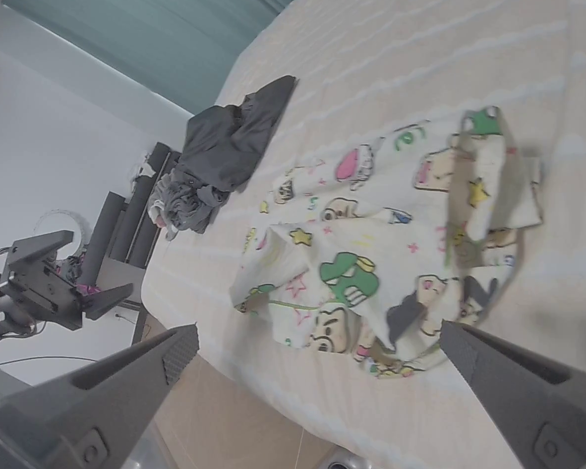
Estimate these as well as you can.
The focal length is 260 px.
(1) Hey, which is nearer the camera, the surface at [131, 316] or the surface at [366, 253]?
Solution: The surface at [366, 253].
(2) Estimate the distance that separates the surface at [119, 316] and the surface at [366, 253]. A rough figure will do.
Solution: Around 2927 mm.
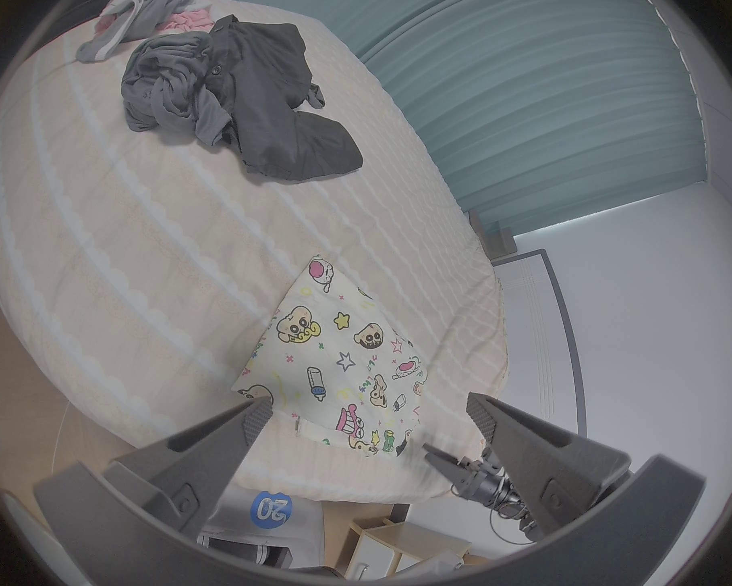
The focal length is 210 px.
(3) Hey, which is nearer the camera, the surface at [203, 180] or the surface at [457, 169]?
Solution: The surface at [203, 180].
(4) Estimate the distance that separates the surface at [371, 446] and the surface at [517, 360]. A rough figure will do.
Solution: Around 1057 mm.
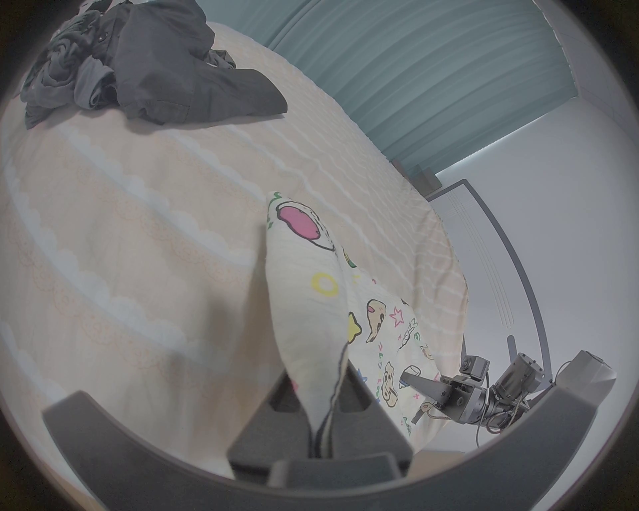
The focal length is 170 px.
(5) Hey, which is nearer the camera, the surface at [249, 318] or the surface at [267, 117]?
Solution: The surface at [249, 318].
(6) Estimate the distance that separates the surface at [426, 269] and the surface at [429, 120]. A rough figure will do.
Solution: Around 1368 mm.
